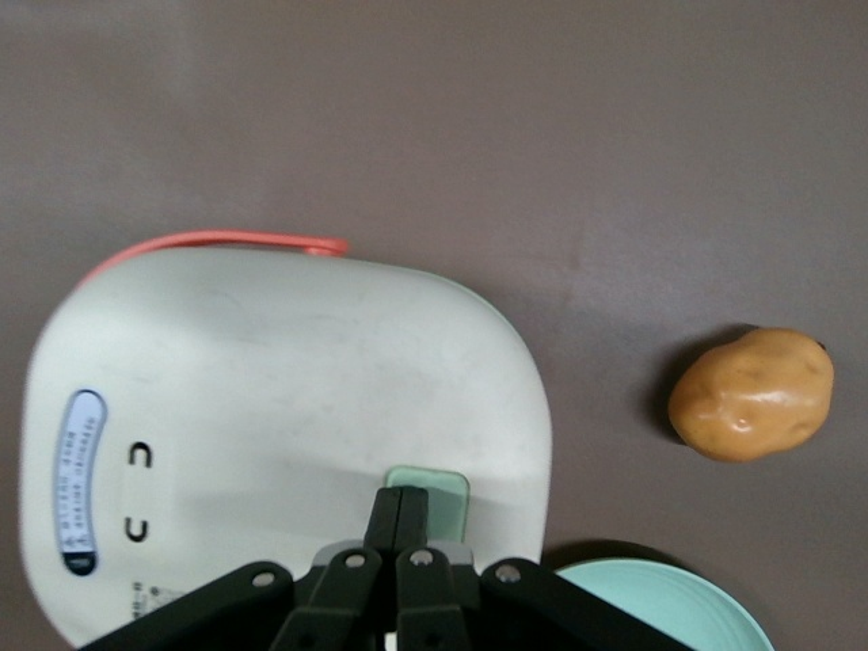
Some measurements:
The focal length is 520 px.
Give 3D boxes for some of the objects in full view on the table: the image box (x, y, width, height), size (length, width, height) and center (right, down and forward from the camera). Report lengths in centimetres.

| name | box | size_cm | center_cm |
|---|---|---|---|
| yellow potato | [669, 328, 165, 133] | [8.7, 6.2, 5.4] | [18.0, 3.9, 30.4] |

